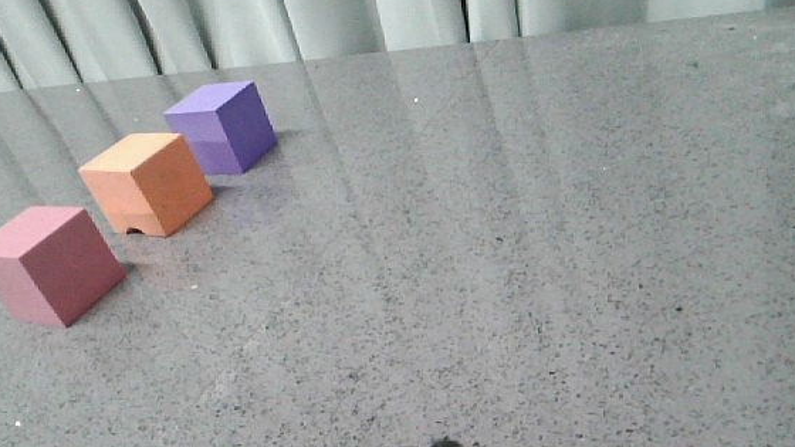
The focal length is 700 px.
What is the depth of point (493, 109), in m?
0.588
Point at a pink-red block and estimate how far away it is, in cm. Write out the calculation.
Location: (48, 261)
Edge pixels: (0, 299), (99, 232)
Apparent span = sqrt((99 - 0)^2 + (299 - 232)^2) = 120 px
Actual span ≈ 7.9 cm
Distance from the camera = focal length * actual span / apparent span = 700 * 7.9 / 120 = 46.1 cm
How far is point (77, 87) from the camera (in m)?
0.964
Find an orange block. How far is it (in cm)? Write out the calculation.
Location: (148, 185)
Edge pixels: (121, 139), (177, 230)
Apparent span = sqrt((177 - 121)^2 + (230 - 139)^2) = 107 px
Actual span ≈ 8.3 cm
Distance from the camera = focal length * actual span / apparent span = 700 * 8.3 / 107 = 54.3 cm
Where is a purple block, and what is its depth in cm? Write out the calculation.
Location: (223, 127)
Edge pixels: (198, 87), (253, 165)
Apparent span = sqrt((253 - 198)^2 + (165 - 87)^2) = 95 px
Actual span ≈ 8.1 cm
Distance from the camera = focal length * actual span / apparent span = 700 * 8.1 / 95 = 59.7 cm
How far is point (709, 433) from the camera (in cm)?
28.7
